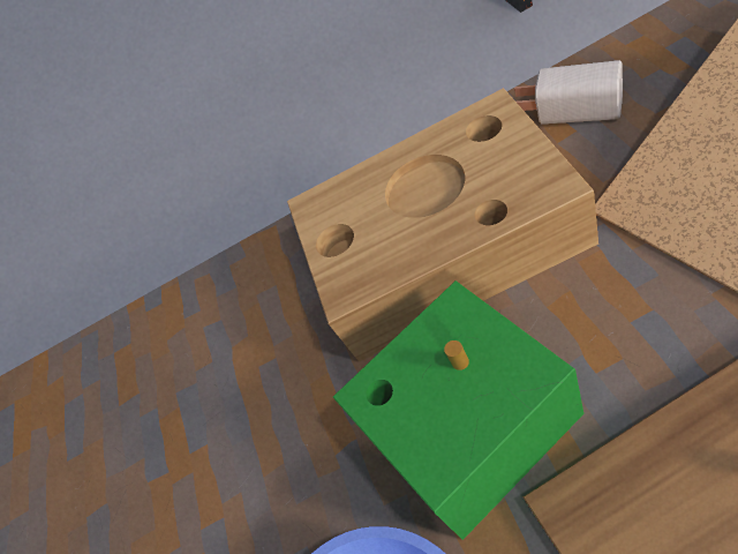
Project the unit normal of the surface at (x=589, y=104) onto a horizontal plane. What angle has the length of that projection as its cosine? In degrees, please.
0 deg

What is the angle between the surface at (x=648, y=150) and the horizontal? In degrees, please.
19 deg

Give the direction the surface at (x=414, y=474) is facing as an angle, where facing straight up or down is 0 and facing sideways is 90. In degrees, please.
0 deg

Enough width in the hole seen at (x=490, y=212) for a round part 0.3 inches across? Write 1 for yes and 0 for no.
1

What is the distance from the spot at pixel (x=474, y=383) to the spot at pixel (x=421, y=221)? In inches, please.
3.7 inches

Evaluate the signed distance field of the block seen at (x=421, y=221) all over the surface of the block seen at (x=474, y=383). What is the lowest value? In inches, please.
0.5 inches

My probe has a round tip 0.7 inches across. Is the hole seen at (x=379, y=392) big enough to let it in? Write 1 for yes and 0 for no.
0

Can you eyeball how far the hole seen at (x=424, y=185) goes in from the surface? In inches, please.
0.2 inches

